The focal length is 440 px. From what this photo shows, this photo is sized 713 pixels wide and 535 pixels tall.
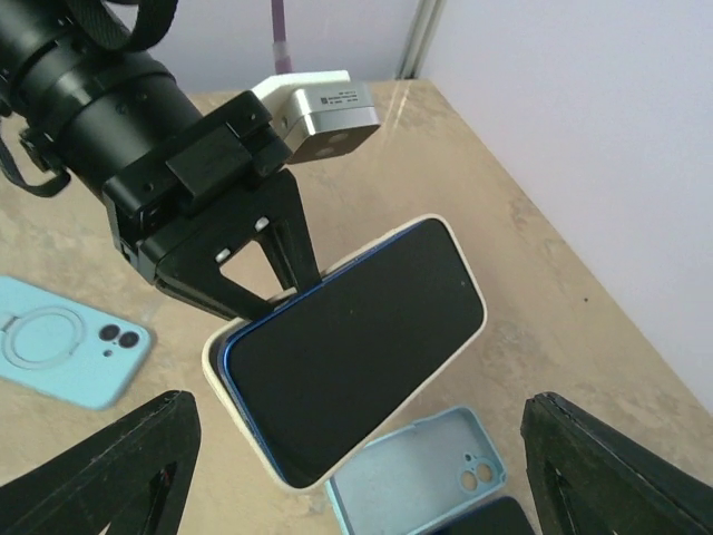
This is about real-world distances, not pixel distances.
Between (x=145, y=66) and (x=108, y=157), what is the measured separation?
4.1 centimetres

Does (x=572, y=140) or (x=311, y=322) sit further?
(x=572, y=140)

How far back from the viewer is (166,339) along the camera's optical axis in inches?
15.27

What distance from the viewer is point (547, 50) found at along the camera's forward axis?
1.790 ft

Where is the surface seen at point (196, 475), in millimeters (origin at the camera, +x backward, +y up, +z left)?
(-331, -161, 123)

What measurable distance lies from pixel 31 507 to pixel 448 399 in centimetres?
39.5

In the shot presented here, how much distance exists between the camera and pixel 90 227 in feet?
1.432

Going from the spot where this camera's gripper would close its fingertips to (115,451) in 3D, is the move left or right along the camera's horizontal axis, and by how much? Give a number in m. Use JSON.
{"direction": "left", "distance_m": 0.038}

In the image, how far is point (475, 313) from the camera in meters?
0.244

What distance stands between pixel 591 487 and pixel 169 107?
0.182 metres

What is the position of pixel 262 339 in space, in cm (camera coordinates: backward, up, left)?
(-17.3, -2.9, 3.7)

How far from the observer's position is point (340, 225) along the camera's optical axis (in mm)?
514

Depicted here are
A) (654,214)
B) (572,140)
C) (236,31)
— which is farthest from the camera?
(236,31)

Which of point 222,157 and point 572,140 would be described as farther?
point 572,140

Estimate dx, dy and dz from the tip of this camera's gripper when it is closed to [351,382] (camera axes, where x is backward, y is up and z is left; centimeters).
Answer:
(-9.7, -1.9, 0.3)

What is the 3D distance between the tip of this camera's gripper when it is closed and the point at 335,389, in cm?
9.5

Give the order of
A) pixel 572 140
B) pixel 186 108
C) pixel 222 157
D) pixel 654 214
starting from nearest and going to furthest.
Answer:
pixel 222 157
pixel 186 108
pixel 654 214
pixel 572 140

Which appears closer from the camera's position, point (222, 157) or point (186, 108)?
point (222, 157)

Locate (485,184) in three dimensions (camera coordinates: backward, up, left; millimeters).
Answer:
(-621, 115, -183)

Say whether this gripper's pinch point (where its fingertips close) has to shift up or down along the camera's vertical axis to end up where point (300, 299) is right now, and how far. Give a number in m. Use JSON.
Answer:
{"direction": "up", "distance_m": 0.019}

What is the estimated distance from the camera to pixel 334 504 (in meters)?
0.335

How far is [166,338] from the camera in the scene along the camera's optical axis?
1.275 ft

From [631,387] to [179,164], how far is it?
20.22 inches

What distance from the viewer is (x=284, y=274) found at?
211 millimetres

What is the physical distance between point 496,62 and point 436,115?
0.117m

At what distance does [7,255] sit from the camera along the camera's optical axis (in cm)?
40.0

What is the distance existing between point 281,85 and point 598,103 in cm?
45.9
